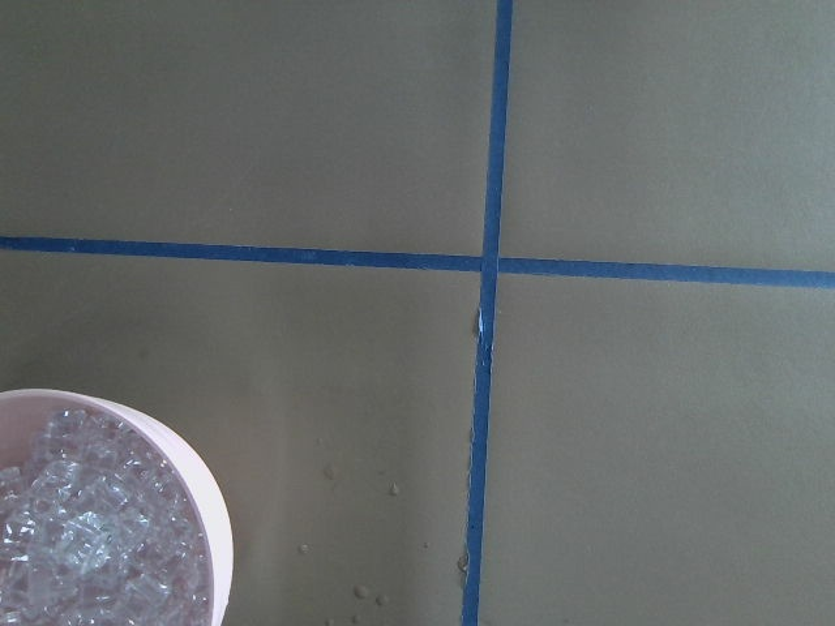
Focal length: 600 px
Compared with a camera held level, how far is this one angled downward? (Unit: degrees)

84

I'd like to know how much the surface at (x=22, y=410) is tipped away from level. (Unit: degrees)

74

